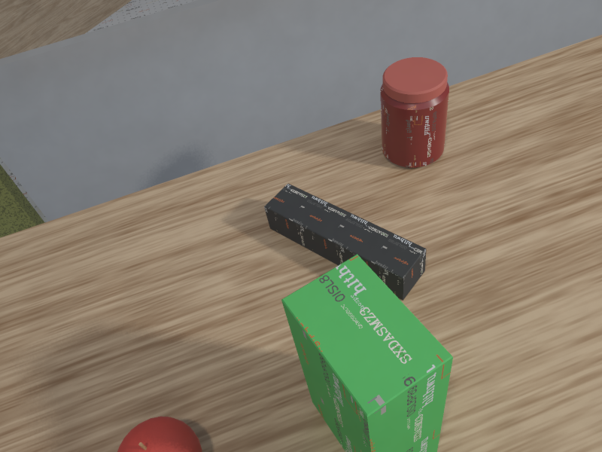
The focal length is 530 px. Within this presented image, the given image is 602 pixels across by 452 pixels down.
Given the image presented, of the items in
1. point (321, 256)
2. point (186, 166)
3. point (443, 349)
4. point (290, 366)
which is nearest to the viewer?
point (443, 349)

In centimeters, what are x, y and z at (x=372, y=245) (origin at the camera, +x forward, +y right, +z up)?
(52.7, 7.2, -2.0)

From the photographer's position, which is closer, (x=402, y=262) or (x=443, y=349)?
(x=443, y=349)

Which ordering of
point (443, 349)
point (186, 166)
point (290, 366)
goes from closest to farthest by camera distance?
point (443, 349) → point (290, 366) → point (186, 166)

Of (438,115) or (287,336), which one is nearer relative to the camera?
(287,336)

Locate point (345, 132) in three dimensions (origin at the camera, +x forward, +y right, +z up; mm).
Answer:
(708, 60, 125)

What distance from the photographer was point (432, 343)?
30.9 cm

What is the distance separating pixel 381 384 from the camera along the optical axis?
29.7 cm

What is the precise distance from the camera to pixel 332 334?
321mm

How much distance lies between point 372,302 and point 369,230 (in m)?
0.215

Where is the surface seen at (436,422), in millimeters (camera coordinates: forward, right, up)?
(370, 95, -138)

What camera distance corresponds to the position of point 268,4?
0.790 meters

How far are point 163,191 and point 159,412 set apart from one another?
29.6cm

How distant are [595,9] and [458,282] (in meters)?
0.789

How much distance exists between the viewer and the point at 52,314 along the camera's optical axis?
0.576m

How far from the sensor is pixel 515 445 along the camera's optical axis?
16.72 inches

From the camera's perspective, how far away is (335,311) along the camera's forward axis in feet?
1.088

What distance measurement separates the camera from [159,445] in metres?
0.402

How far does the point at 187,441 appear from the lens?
41.3cm

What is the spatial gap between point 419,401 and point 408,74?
38.6cm

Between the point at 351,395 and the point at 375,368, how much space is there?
2.1 centimetres

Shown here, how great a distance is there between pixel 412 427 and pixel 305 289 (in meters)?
0.115
